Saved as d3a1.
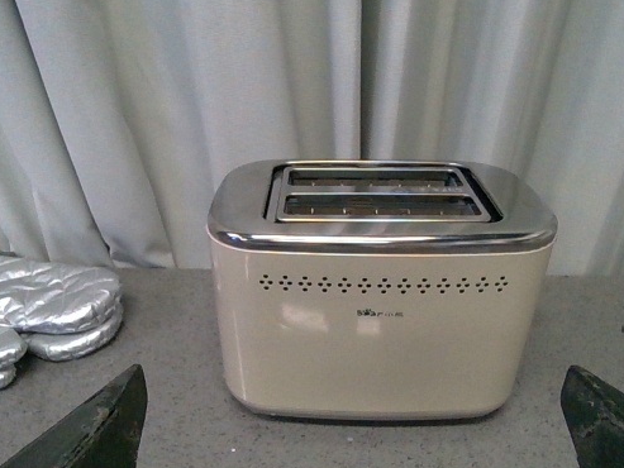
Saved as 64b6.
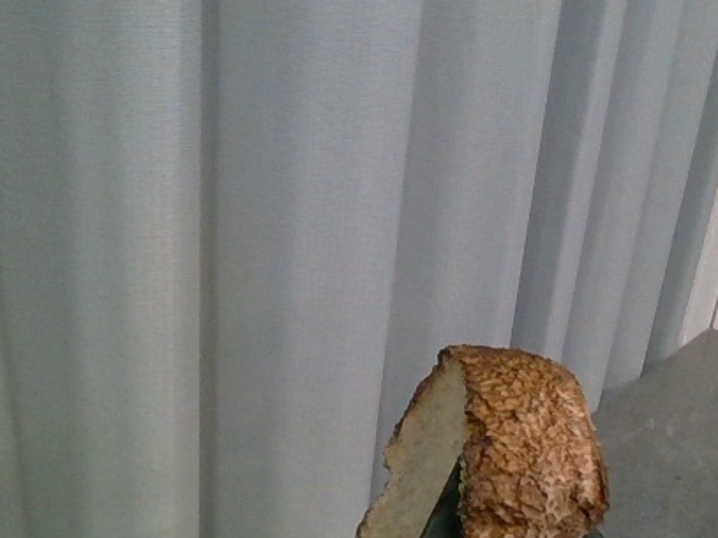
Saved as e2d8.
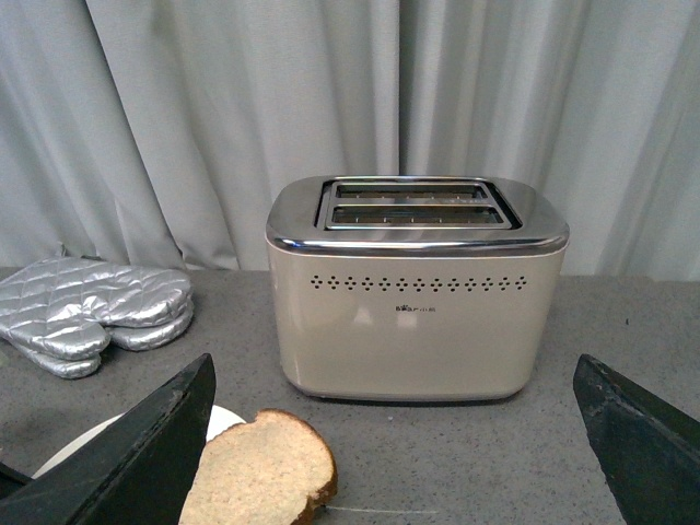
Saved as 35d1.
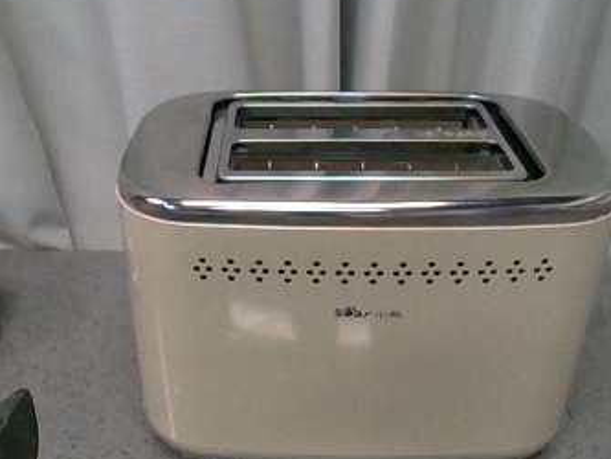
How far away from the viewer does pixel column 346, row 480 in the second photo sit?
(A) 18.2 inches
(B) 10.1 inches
A
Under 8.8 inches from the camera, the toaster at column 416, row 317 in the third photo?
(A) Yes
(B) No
B
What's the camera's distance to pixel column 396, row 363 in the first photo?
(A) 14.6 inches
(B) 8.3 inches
A
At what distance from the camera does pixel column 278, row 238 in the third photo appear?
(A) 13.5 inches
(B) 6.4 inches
A
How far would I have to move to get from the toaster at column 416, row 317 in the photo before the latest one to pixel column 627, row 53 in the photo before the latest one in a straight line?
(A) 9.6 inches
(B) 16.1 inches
B
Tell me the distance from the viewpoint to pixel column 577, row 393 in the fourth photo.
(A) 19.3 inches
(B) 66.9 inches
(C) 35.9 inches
A
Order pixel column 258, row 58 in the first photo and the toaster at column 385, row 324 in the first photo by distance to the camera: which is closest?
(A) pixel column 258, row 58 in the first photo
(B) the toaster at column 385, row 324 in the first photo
B
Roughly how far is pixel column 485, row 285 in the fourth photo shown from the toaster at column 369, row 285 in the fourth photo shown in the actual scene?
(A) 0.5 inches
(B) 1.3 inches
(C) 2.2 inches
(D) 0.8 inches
C
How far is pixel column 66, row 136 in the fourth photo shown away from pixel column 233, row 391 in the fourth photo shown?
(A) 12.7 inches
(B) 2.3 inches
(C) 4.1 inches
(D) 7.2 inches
A
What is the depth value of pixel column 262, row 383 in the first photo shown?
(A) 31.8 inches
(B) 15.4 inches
B
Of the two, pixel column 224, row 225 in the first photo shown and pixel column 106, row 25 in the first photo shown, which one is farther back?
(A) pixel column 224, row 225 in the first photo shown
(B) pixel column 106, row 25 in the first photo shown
B
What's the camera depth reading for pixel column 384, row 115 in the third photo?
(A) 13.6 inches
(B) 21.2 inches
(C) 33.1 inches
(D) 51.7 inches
B
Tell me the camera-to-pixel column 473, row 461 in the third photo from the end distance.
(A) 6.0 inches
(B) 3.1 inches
B
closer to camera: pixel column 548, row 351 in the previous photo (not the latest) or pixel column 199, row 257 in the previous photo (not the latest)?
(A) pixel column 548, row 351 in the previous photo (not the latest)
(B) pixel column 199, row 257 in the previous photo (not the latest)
A
